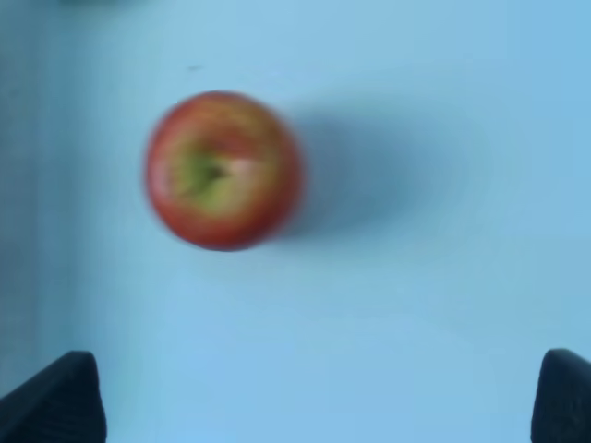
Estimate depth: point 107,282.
The z-distance from the camera to point 107,282 is 348 mm.
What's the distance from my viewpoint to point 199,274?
Point 199,274 sits 342 mm from the camera.
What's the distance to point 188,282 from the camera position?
Point 188,282 has a depth from the camera of 342 mm.
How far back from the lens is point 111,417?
The z-distance from the camera to point 111,417 is 348 mm.
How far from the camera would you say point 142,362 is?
In this image, the depth of point 142,362 is roughly 346 mm.
